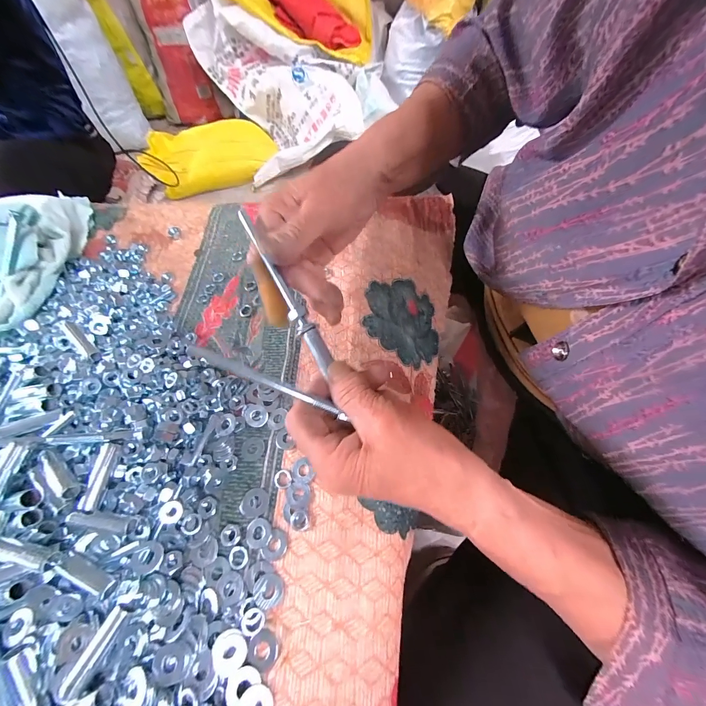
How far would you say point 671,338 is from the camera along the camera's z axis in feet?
0.538

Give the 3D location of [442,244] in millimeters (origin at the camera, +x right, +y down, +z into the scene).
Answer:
(103, -125, 362)

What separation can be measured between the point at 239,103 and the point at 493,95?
54.31 inches

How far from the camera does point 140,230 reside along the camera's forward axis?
0.389 meters

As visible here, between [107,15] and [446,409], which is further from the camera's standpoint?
[107,15]

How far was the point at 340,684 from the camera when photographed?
17.7cm

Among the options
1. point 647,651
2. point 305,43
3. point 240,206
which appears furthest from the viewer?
point 305,43

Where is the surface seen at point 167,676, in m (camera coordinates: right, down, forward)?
(-0.107, 0.186, 0.181)

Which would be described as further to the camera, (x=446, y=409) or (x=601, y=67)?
(x=446, y=409)

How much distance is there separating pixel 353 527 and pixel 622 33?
1.000 ft

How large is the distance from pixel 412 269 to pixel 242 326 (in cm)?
18.3

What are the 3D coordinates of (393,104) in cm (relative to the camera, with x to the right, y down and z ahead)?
(16.7, -103.8, 131.0)

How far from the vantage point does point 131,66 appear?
4.609 feet

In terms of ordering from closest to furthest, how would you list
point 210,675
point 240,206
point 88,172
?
point 210,675 → point 240,206 → point 88,172

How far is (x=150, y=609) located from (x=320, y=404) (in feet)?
0.558

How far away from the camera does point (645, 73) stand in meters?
0.163

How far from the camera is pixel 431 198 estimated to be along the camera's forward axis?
1.253 ft

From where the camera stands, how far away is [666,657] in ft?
0.506

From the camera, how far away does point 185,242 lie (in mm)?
375

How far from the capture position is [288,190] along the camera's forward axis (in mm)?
223

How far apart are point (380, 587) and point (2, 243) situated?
0.429m

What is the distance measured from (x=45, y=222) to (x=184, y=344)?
216 millimetres

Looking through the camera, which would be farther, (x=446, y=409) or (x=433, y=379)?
(x=446, y=409)
